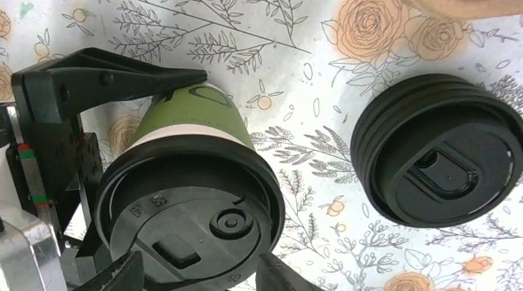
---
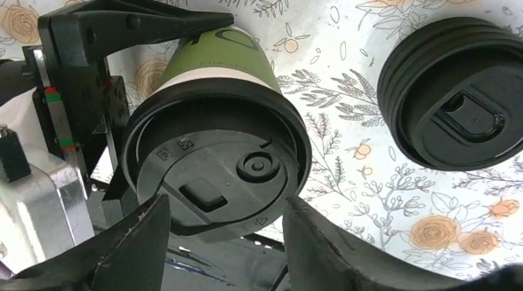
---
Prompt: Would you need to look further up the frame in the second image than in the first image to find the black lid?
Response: Yes.

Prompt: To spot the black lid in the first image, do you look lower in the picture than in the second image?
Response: Yes.

